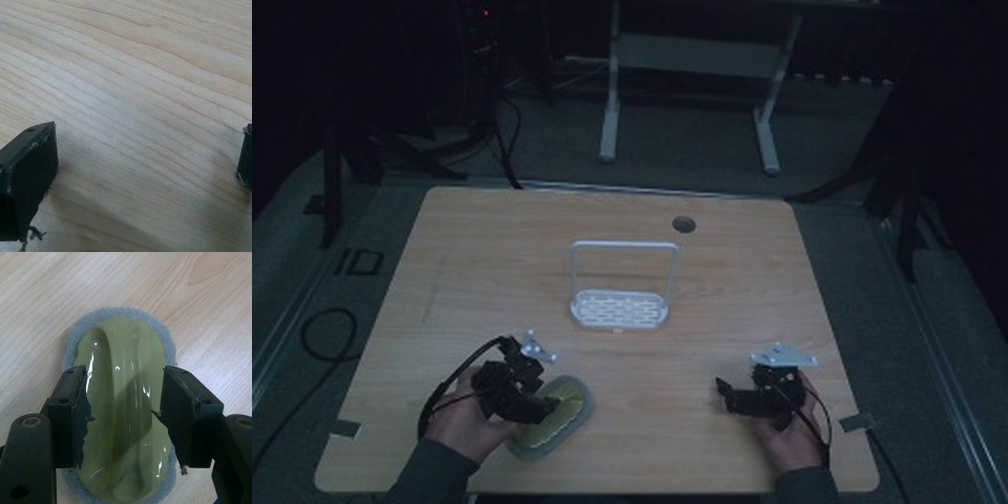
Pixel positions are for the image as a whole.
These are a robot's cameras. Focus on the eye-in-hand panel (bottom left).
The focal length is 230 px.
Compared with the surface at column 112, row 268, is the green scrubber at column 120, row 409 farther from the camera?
no
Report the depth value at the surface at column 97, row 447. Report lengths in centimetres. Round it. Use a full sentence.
The camera sees the surface at column 97, row 447 at a depth of 13cm.
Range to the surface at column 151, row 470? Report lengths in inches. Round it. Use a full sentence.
From the lens, the surface at column 151, row 470 is about 5in away.
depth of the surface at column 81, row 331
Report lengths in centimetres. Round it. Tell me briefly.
The surface at column 81, row 331 sits 16cm from the camera.
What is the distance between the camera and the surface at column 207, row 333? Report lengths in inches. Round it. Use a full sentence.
The surface at column 207, row 333 has a depth from the camera of 8in.
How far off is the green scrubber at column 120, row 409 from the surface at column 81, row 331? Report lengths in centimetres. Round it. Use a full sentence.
The actual distance between the surface at column 81, row 331 and the green scrubber at column 120, row 409 is close to 6cm.
